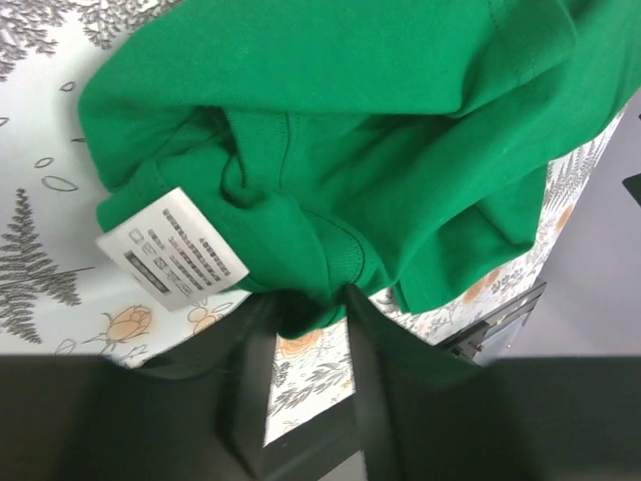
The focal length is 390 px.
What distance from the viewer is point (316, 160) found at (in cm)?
16.6

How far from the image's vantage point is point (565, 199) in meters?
0.505

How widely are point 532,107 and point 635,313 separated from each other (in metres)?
0.565

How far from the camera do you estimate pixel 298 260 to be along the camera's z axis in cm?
12.9

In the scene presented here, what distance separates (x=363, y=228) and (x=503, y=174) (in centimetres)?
10.4

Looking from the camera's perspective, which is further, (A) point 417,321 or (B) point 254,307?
(A) point 417,321

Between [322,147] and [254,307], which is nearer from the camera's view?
[254,307]

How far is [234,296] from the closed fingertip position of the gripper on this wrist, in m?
0.064

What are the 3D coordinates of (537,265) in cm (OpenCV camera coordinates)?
(32.6, 3.0, 56.6)

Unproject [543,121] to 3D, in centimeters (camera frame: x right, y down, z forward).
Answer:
(10.4, -5.5, 17.5)

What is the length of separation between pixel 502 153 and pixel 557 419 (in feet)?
0.509

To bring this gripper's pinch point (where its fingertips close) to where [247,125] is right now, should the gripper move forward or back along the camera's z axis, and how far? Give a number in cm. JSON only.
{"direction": "back", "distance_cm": 2.2}

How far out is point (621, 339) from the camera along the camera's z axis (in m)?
0.580

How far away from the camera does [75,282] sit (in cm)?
14.4

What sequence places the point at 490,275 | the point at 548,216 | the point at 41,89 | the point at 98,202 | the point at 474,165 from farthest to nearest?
the point at 548,216 → the point at 490,275 → the point at 474,165 → the point at 98,202 → the point at 41,89

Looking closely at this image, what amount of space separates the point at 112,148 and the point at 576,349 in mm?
736

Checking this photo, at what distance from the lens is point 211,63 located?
0.113 meters

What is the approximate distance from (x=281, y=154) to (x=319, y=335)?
6.43 inches

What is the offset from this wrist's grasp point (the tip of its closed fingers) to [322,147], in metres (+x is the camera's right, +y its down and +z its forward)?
(0.005, -0.058, 0.015)

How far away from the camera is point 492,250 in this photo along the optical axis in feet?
0.934

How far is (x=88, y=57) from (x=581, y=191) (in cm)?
61.0

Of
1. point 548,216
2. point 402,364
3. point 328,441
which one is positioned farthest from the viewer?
point 548,216

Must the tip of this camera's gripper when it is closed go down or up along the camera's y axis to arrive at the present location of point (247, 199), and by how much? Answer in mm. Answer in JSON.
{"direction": "up", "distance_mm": 33}

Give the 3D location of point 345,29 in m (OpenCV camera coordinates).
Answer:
(0.011, -0.071, 0.129)

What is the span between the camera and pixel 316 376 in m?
0.297

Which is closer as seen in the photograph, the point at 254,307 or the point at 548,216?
the point at 254,307

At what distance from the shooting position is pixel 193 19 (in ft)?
0.373
